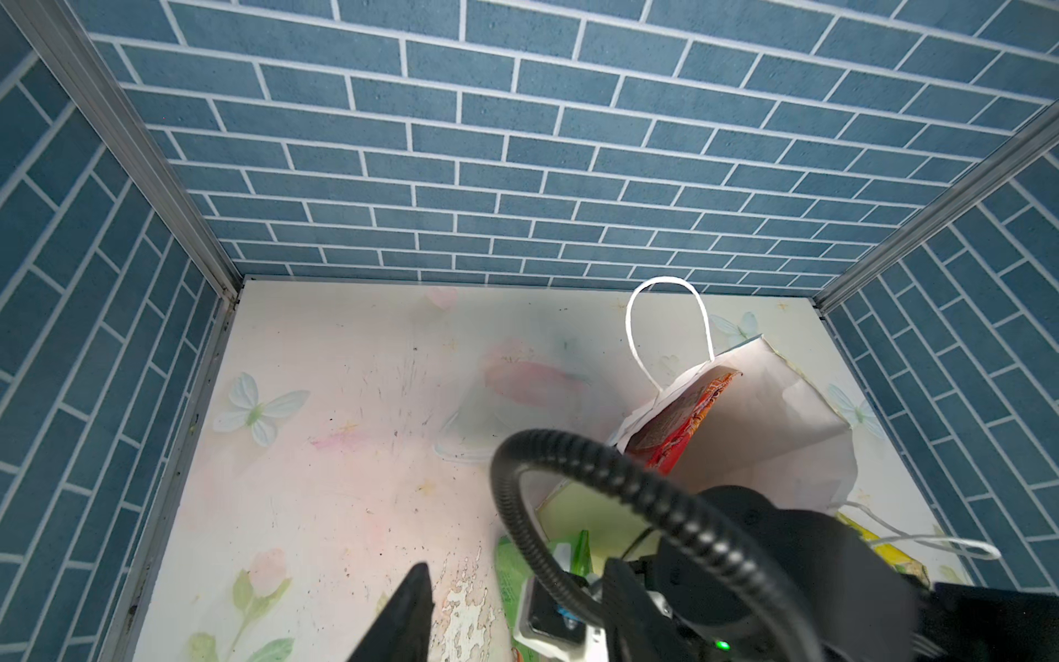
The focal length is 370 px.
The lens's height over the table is 52.7 cm.
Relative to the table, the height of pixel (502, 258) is 4.0 cm.
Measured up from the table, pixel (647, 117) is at 29.8 cm.
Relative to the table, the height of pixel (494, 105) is 28.6 cm.
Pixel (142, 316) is 7.3 cm above the table.
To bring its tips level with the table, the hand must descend 42.1 cm.
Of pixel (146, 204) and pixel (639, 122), pixel (639, 122) is higher.
